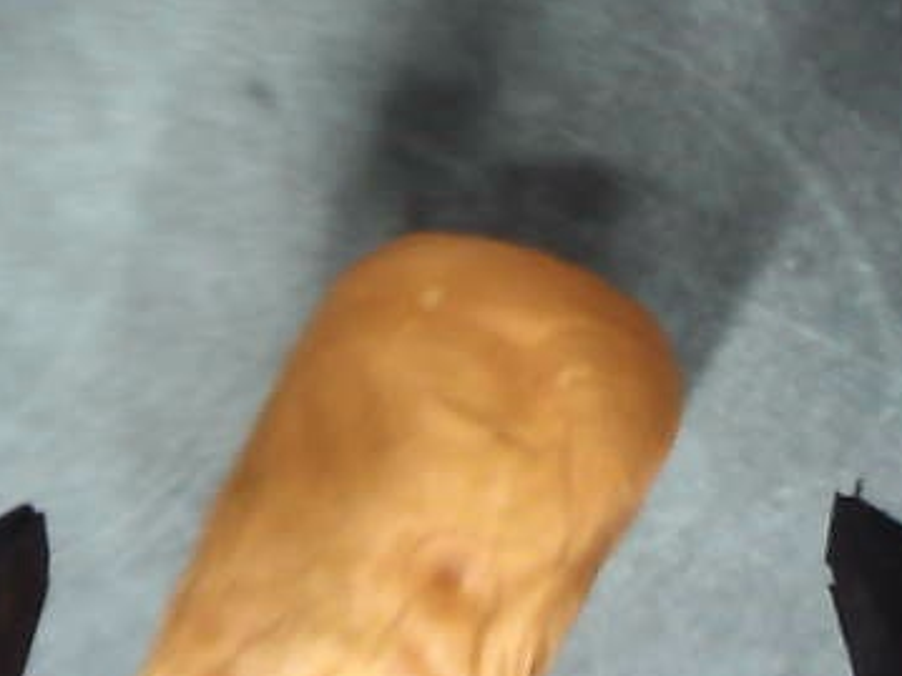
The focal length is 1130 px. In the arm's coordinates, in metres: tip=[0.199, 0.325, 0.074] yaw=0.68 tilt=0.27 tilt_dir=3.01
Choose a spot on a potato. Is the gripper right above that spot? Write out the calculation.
Potato: pixel (413, 536)
Spot straight below the gripper: (446, 539)
Gap right in the image ~ -0.004 m
Gap up in the image ~ 0.000 m
Image right, in the arm's axes = (cos(yaw), sin(yaw)) = (cos(0.68), sin(0.68)) = (0.778, 0.629)
Image up, in the arm's axes = (-sin(yaw), cos(yaw)) = (-0.629, 0.778)
Move = gap right * image right + gap up * image up = -0.004 * (0.778, 0.629) + 0.000 * (-0.629, 0.778) = (-0.003, -0.003) m
Target = tip + move = (0.199, 0.325) + (-0.003, -0.003) = (0.196, 0.322) m
Length of the move = sqrt((-0.003)**2 + (-0.003)**2) = 0.004 m
Lined up (within 0.02 m)? 0.004 < 0.02, so yes
